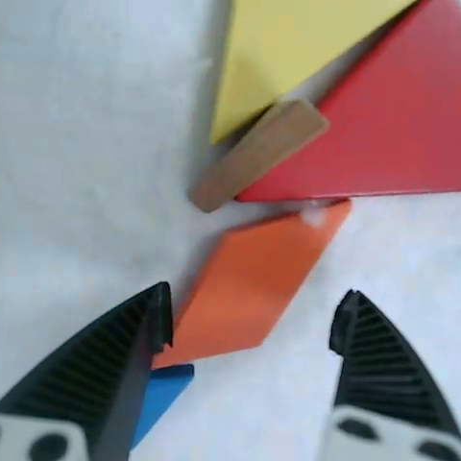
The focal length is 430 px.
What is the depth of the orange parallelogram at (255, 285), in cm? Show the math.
Physical size: about 2.9 cm
Opposite edges: (209, 255), (286, 306)
Size in the image = sqrt((286 - 209)^2 + (306 - 255)^2) = 92 px
Distance = focal length * physical size / size in the image = 430 * 2.9 / 92 = 13.6 cm
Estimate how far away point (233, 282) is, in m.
0.127
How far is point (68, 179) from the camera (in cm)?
12.5
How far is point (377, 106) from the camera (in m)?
0.109
